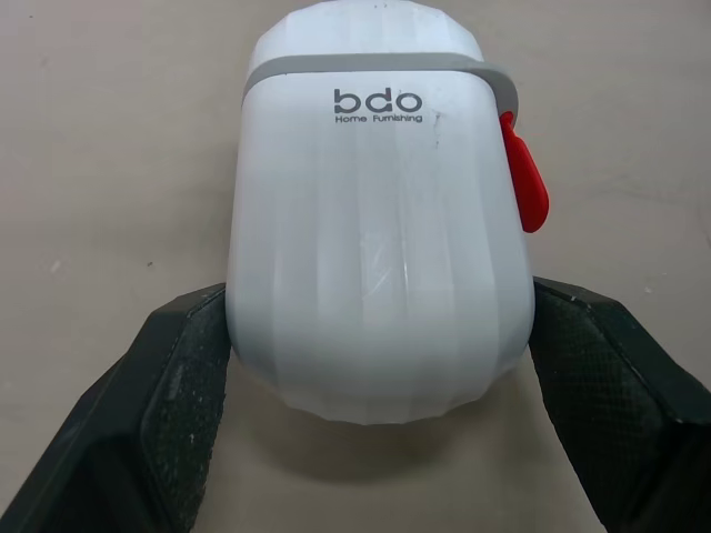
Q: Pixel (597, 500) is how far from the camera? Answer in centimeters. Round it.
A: 7
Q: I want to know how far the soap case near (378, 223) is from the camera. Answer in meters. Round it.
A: 0.08
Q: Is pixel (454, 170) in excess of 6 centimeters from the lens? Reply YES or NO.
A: YES.
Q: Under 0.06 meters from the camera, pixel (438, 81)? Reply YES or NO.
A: NO.
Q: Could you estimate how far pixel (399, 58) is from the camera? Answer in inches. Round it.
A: 4
